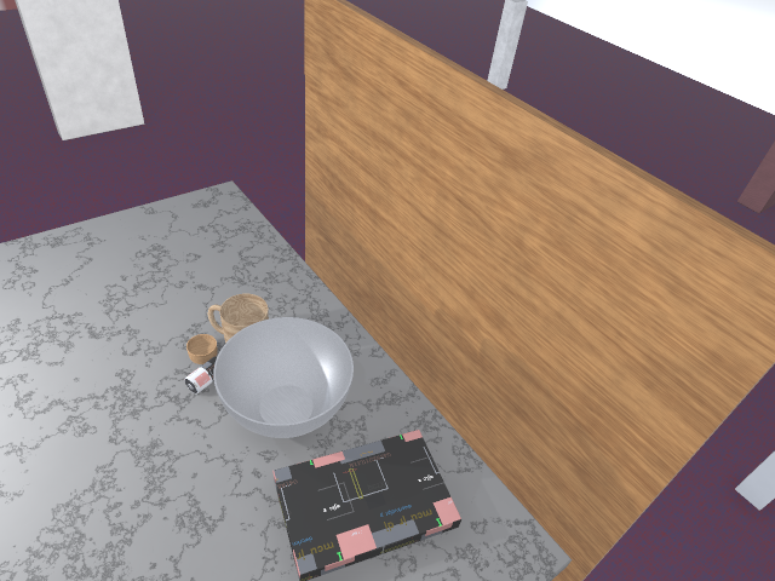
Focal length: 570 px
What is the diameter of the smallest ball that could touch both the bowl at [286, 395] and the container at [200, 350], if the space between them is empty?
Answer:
8.0 cm
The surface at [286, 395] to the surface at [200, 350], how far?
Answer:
18.3 cm
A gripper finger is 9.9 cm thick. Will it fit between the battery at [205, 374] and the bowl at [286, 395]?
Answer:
no
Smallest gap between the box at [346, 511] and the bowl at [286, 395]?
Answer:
3.8 cm
